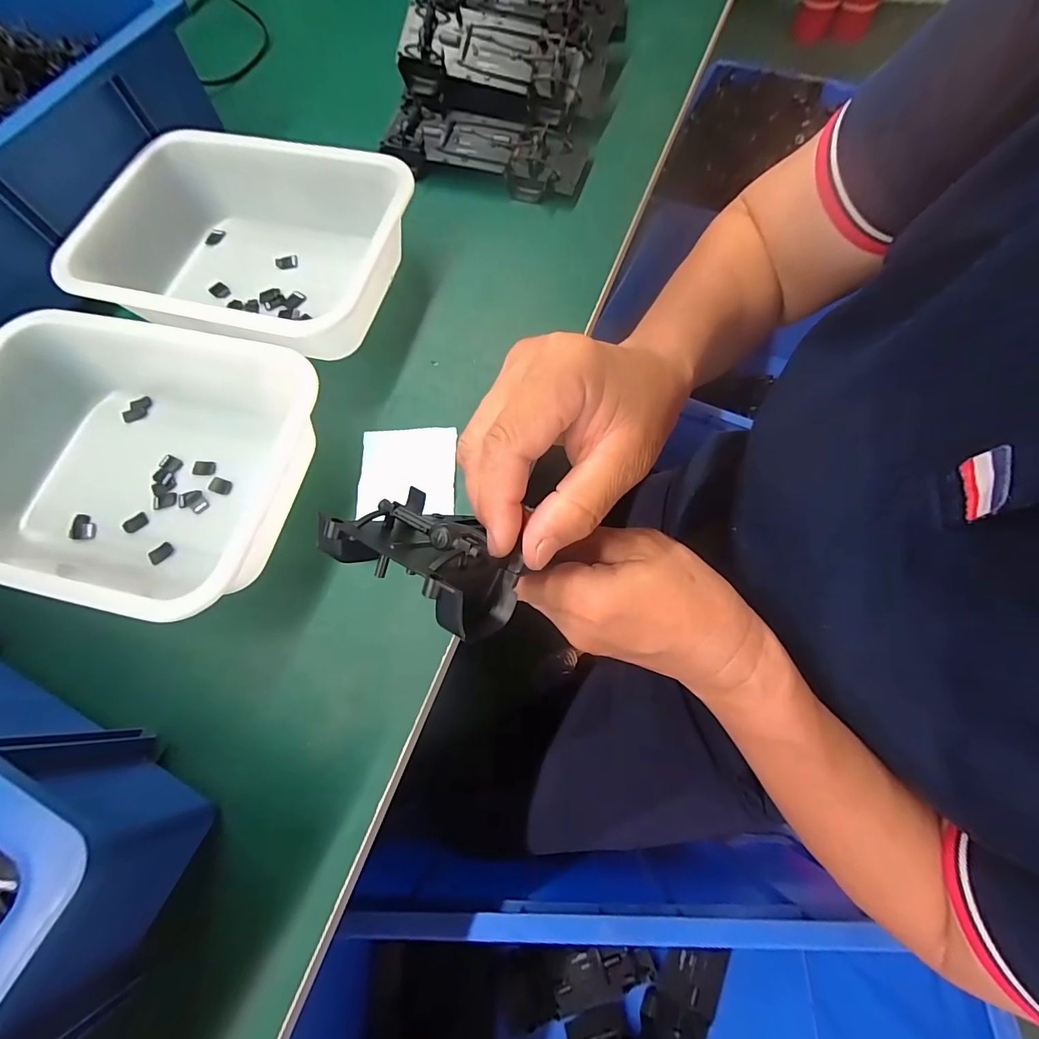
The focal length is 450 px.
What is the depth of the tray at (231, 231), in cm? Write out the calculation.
Endpoints: (96, 201), (399, 267)
Actual size ≈ 25.4 cm
Apparent size = √((399 - 96)² + (267 - 201)²) = 310 px
Distance from the camera = focal length × actual size / apparent size = 450 × 25.4 / 310 = 36.9 cm
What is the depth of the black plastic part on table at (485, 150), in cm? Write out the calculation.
Endpoints: (387, 134), (587, 174)
Actual size ≈ 19.7 cm
Apparent size = √((587 - 387)² + (174 - 134)²) = 204 px
Distance from the camera = focal length × actual size / apparent size = 450 × 19.7 / 204 = 43.5 cm
